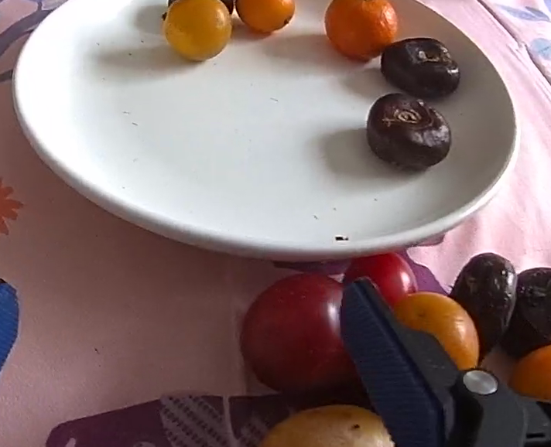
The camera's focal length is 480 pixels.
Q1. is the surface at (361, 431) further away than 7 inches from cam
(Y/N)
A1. N

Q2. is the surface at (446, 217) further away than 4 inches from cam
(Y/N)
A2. Y

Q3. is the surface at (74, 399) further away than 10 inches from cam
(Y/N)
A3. N

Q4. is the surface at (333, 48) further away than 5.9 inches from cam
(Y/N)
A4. Y

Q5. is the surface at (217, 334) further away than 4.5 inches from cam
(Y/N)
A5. Y

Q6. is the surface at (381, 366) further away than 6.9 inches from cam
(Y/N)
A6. N

